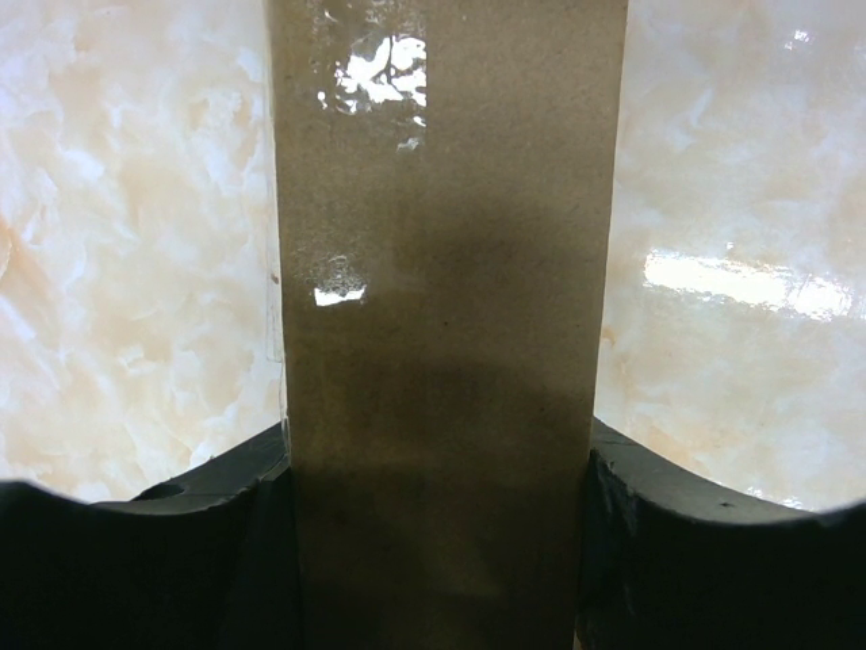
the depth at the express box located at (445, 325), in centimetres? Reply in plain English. Its depth is about 8.1cm.
